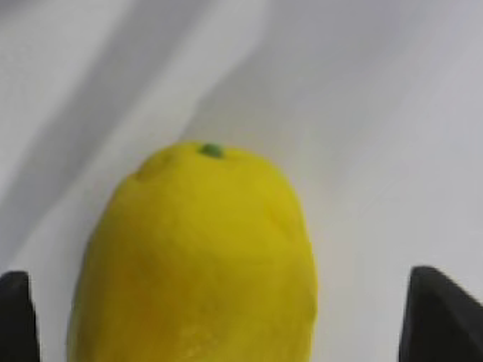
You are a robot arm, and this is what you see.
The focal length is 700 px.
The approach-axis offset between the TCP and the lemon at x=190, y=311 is 7 millimetres.
